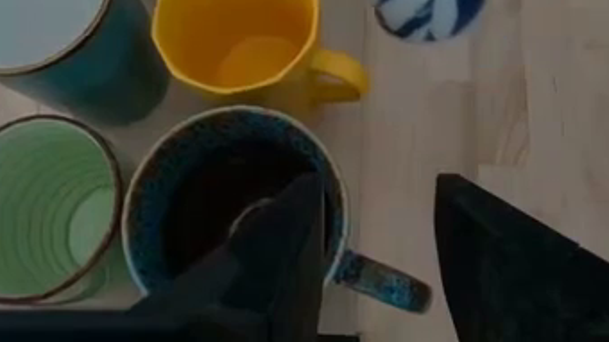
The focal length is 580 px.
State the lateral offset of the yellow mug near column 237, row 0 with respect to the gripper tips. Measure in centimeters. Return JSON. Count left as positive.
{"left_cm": 7.1}
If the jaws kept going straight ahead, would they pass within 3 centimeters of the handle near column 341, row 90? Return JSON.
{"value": false}
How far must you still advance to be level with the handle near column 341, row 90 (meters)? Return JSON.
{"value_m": 0.208}
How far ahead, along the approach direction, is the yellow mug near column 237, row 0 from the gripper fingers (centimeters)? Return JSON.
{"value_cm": 25.7}
